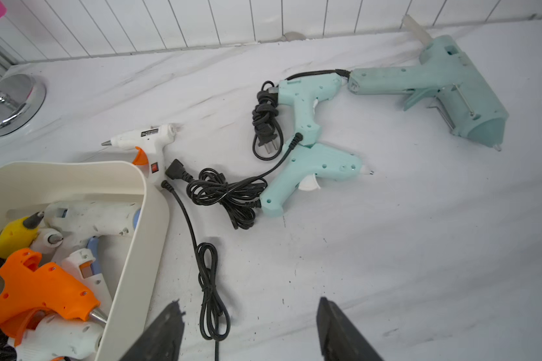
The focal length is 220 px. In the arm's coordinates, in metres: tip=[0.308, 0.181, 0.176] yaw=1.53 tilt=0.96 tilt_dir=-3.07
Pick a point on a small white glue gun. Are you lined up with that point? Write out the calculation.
Small white glue gun: pixel (147, 139)
Spot straight below the gripper: (277, 314)
Gap right in the image ≈ -0.194 m
Gap up in the image ≈ 0.226 m
Image right, in the arm's axes = (cos(yaw), sin(yaw)) = (cos(1.53), sin(1.53)) = (0.041, 0.999)
Image up, in the arm's axes = (-sin(yaw), cos(yaw)) = (-0.999, 0.041)
Move = gap right · image right + gap up · image up = -0.194 · (0.041, 0.999) + 0.226 · (-0.999, 0.041) = (-0.234, -0.185) m
New position = tip + move = (0.308, 0.181) + (-0.234, -0.185) = (0.074, -0.004) m
Length of the move = √((-0.234)² + (-0.185)²) = 0.298 m
Lined up (within 0.02 m)? 0.298 ≥ 0.02, so no
